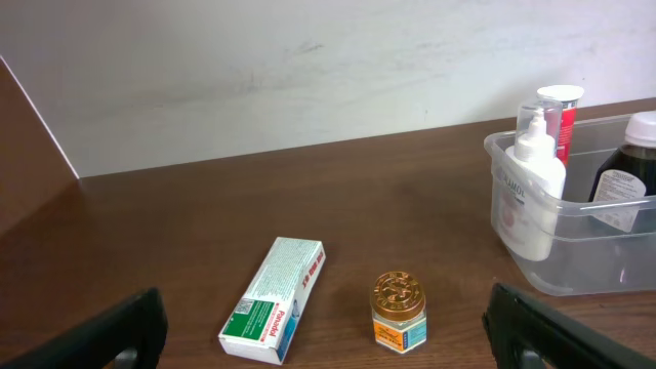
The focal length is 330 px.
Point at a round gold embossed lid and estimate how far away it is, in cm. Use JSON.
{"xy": [397, 292], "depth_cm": 24.1}
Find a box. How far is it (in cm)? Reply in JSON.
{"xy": [256, 334], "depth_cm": 25.7}
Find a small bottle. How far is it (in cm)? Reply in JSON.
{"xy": [625, 179], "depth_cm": 23.9}
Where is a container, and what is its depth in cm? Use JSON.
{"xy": [598, 261], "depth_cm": 25.0}
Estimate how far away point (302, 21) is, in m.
0.533
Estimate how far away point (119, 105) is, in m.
0.607
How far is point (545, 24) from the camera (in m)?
0.527
